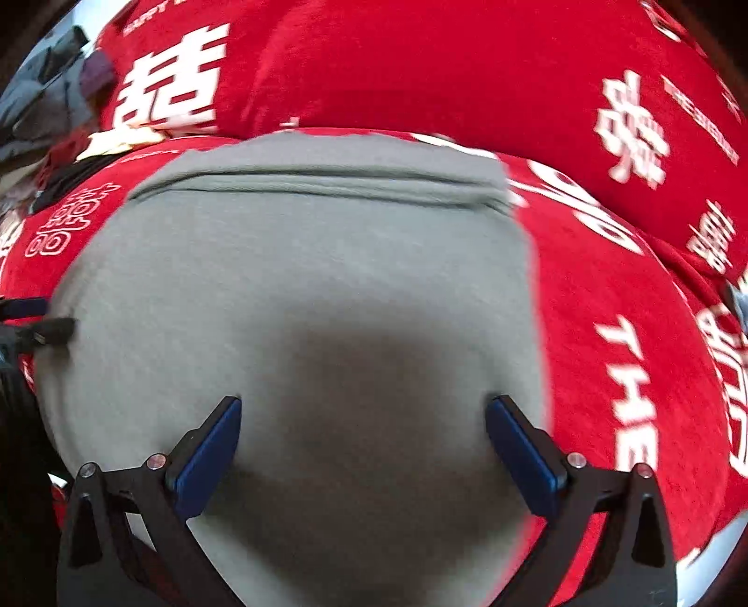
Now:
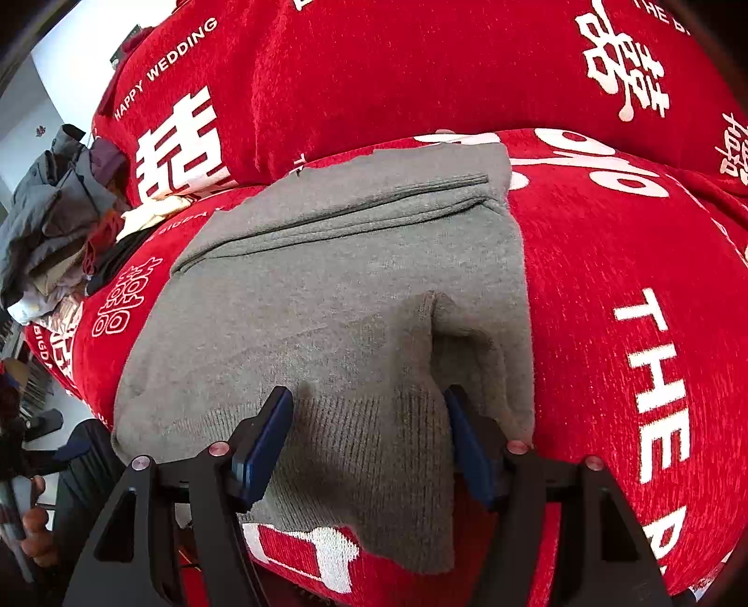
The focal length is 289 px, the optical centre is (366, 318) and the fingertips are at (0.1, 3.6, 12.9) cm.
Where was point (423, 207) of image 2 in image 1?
[432, 191]
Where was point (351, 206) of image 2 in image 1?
[355, 171]
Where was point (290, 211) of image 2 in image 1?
[285, 159]
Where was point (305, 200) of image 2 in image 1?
[301, 154]
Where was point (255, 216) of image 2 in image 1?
[239, 158]
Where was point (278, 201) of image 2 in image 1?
[268, 150]
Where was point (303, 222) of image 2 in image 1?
[299, 173]
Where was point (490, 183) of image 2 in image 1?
[499, 189]
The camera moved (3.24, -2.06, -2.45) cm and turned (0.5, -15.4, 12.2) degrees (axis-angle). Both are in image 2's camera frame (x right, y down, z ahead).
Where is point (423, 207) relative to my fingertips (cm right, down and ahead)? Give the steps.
Same point in image 1: (432, 191)
Lens distortion: small
Corrected for the turn = (432, 191) rotated by (-0.5, 15.4, -12.2) degrees = (488, 162)
Parallax in x = 488 - 423 = 65 px
Pixels from centre = 488 - 366 = 122 px
Depth = (focal length * move right - pixels from centre * move ahead) / parallax = (289 * 3.24 - 122 * (-2.45)) / 65 = (936.36 - (-298.9)) / 65 = 1235.26 / 65 = 19.0 cm
Right of the camera: about 4.0 cm
Down from the camera: about -7.9 cm
Offset = (right, down, depth) - fingertips = (4.0, -7.9, 19.0) - (0.1, 3.6, 12.9) = (3.9, -11.5, 6.1) cm
Between the fingers? no
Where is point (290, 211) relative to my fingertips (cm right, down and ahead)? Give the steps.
Same point in image 1: (285, 159)
Lens distortion: too large to triangulate
Depth: about 24.7 cm
Right of the camera: about -7.0 cm
Down from the camera: about -10.0 cm
Offset = (right, down, depth) - fingertips = (-7.0, -10.0, 24.7) - (0.1, 3.6, 12.9) = (-7.1, -13.6, 11.8) cm
Between the fingers? no
